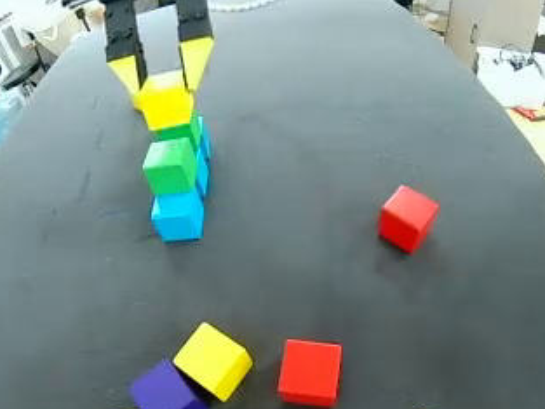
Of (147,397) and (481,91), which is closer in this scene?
(147,397)

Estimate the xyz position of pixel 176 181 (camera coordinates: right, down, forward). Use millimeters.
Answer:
(-68, -18, 258)

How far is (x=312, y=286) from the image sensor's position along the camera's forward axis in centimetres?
23.9

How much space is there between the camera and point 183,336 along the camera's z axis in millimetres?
224

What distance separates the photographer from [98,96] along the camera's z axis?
473 millimetres

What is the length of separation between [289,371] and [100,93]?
0.47 m

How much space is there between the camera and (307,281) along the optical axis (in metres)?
0.24

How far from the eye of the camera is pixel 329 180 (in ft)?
0.99

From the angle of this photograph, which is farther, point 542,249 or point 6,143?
point 6,143

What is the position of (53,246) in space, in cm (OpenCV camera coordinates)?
(-20.1, 2.9, 29.4)

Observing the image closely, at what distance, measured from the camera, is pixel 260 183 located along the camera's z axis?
0.31 meters

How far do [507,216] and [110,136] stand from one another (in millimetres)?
411

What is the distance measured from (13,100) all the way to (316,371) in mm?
2204

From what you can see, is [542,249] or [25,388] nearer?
[25,388]

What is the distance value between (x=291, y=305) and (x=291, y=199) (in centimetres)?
9.3

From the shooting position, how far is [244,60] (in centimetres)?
47.1

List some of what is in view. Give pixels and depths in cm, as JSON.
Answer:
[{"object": "red cube", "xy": [310, 371], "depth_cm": 17.4}, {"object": "loose purple cube", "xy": [168, 394], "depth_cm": 17.1}]

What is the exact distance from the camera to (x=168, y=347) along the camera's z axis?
22.0 cm
